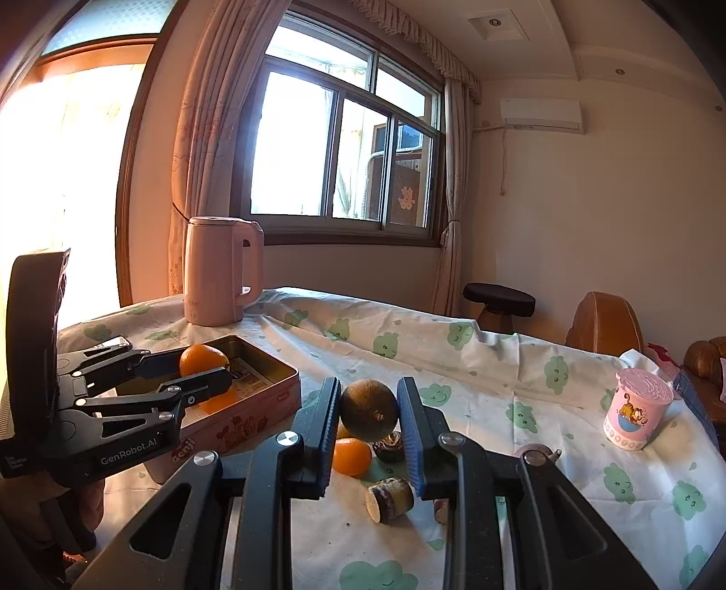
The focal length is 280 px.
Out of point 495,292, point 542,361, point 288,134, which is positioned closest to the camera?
point 542,361

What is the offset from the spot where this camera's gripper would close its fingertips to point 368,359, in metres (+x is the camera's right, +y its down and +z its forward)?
(0.003, 0.036, 0.304)

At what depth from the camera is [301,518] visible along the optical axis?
0.167 metres

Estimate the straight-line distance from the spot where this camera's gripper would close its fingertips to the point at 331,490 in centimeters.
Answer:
13.7

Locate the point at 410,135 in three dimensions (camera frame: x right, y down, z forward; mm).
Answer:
(367, -1469, 1947)

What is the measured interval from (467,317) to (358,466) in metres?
2.386

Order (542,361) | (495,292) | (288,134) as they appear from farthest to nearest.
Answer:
(495,292) → (288,134) → (542,361)

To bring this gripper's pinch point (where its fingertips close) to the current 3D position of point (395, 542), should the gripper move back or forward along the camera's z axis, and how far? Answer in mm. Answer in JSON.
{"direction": "forward", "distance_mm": 24}

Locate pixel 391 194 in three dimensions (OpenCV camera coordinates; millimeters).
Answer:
(189, -872, 1911)

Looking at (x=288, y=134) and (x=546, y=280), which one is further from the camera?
(x=546, y=280)

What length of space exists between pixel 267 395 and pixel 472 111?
2.910 metres

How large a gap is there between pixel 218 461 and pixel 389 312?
1.469 feet

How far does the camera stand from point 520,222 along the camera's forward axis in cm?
209.7

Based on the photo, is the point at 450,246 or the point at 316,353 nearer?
the point at 316,353

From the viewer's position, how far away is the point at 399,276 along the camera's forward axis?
208.2 centimetres

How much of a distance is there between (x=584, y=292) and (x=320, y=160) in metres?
2.221

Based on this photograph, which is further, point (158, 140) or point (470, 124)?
point (470, 124)

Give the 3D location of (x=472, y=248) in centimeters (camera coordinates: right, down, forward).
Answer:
(101.0, -60.9, 247.4)

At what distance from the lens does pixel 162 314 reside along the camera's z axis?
49.0 cm

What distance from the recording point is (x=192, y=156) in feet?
2.659

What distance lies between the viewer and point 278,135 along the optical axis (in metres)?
1.226

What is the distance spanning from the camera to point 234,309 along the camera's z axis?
532 millimetres

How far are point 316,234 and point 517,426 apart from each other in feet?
4.618

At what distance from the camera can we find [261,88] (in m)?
0.978

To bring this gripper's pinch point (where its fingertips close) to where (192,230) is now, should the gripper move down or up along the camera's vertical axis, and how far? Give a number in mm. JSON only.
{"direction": "up", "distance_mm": 198}

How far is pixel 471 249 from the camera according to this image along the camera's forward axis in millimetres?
2478

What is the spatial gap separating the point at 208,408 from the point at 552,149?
276.5cm
